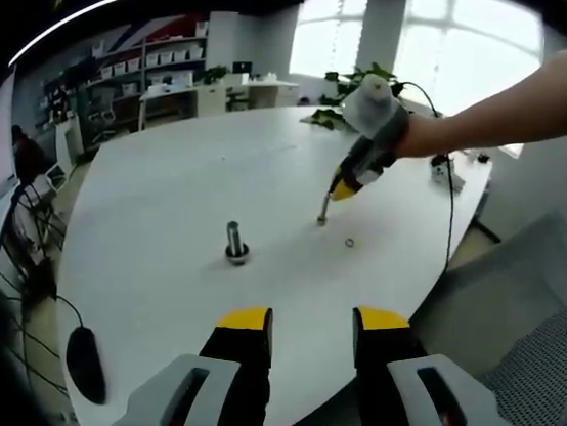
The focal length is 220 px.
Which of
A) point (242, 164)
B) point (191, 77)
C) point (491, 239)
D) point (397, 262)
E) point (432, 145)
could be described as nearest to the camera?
point (432, 145)

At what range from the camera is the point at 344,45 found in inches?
105.86

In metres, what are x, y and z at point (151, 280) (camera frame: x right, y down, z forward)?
(-0.206, 0.101, 0.279)

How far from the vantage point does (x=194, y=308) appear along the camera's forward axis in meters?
0.255

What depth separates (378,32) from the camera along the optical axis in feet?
6.621

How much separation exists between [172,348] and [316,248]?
0.891 feet

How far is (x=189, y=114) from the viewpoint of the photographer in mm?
3271

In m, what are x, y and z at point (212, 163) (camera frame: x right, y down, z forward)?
(-0.204, -0.139, 0.582)

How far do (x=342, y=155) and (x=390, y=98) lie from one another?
496mm

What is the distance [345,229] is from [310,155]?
13.64 inches

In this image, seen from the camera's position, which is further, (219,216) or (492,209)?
(492,209)

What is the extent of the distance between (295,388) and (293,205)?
1.111 feet

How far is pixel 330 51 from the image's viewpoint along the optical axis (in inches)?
116.84

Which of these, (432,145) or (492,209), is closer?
(432,145)

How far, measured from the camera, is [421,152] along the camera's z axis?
23.8cm

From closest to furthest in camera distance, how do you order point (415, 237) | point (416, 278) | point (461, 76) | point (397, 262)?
point (416, 278)
point (397, 262)
point (415, 237)
point (461, 76)

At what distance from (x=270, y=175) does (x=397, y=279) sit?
37.7 centimetres

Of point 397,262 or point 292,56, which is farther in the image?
point 292,56

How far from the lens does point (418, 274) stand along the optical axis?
12.30 inches

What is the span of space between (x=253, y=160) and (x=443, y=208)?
0.564 m

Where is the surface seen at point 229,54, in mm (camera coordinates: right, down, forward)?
(-1456, -3852, 4197)

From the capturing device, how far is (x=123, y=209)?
39.9 centimetres

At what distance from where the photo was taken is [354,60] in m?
2.639
